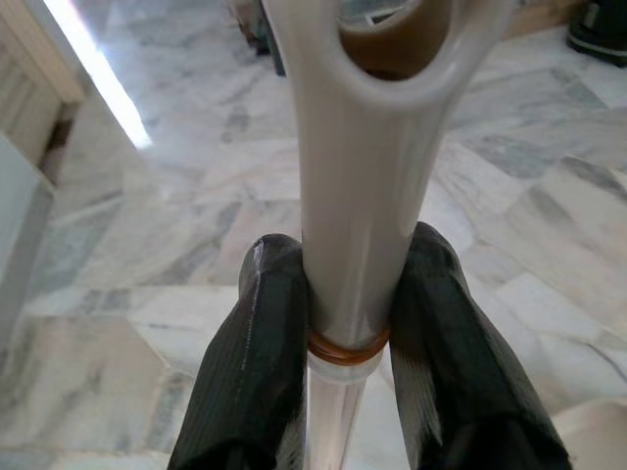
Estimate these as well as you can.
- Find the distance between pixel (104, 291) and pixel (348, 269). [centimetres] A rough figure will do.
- 116 centimetres
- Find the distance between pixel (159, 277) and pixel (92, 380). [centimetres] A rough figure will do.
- 29 centimetres
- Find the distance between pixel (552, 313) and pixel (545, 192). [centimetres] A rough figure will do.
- 36 centimetres
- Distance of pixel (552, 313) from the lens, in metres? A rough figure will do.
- 0.84 metres
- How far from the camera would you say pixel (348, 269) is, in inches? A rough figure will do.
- 3 inches
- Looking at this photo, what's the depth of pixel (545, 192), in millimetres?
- 1054 millimetres
